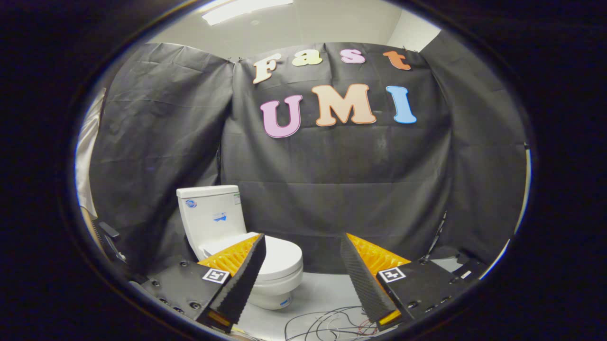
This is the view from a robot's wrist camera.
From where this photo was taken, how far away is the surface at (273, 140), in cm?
92.4 centimetres
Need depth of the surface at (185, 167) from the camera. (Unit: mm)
725 millimetres
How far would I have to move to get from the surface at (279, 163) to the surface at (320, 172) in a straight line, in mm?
258 millimetres
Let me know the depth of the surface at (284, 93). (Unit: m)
0.861 metres
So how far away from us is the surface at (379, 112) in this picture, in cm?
74.8 centimetres
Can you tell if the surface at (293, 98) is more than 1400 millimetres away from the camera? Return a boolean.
false
